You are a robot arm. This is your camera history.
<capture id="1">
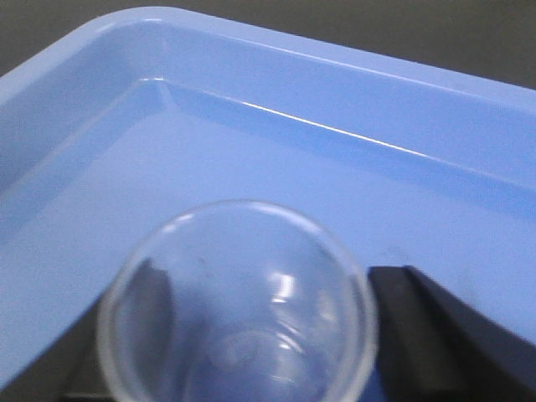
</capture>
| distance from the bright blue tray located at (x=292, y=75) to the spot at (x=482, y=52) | 149mm |
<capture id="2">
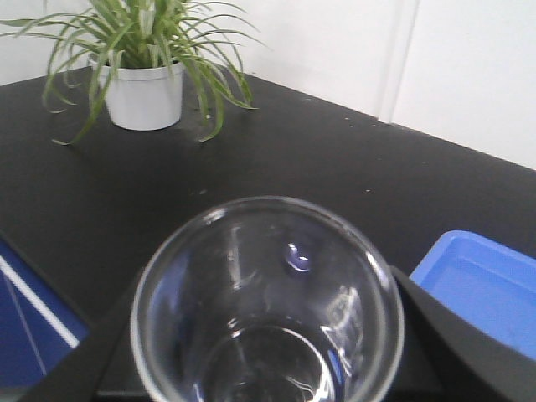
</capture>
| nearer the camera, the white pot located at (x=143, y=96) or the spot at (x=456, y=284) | the spot at (x=456, y=284) |
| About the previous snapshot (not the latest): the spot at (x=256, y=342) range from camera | 127mm |
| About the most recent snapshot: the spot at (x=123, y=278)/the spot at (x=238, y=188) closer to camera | the spot at (x=123, y=278) |
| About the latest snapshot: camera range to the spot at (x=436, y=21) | 830mm |
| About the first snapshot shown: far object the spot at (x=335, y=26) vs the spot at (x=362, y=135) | the spot at (x=335, y=26) |
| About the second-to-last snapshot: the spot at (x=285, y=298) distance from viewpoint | 119mm |
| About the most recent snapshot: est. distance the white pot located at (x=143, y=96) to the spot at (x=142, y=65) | 59mm |
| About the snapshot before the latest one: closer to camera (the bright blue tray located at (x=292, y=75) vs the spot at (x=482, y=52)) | the bright blue tray located at (x=292, y=75) |
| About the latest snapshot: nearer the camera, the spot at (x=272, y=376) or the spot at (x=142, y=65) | the spot at (x=272, y=376) |
